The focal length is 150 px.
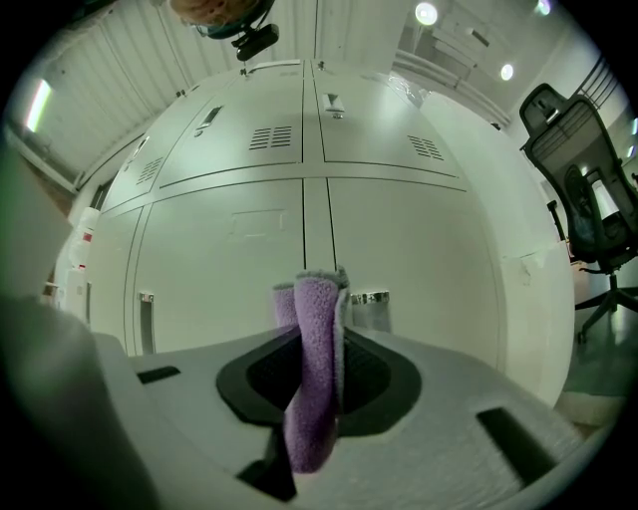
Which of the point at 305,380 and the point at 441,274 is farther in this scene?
the point at 441,274

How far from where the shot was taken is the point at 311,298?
9.2 centimetres

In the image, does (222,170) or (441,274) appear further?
(222,170)

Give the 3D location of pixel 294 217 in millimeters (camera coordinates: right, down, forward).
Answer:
(-28, -38, 167)

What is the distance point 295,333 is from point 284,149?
0.774ft

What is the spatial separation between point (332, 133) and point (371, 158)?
81 mm

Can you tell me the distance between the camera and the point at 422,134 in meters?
0.24

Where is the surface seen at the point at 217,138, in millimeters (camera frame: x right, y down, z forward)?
(-189, -210, 209)

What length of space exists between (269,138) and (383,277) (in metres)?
0.27

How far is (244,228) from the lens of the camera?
0.527 feet

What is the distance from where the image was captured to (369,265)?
0.507 ft

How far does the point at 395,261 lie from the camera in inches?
6.18

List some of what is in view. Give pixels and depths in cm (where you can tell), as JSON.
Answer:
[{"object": "office chair", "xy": [583, 189]}, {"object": "cloth", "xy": [313, 379], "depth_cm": 8.5}]

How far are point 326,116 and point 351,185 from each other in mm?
187

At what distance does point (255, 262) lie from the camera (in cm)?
15.1

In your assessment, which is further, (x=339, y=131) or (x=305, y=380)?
(x=339, y=131)

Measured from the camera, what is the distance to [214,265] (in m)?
0.15

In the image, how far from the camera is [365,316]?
14.0 cm
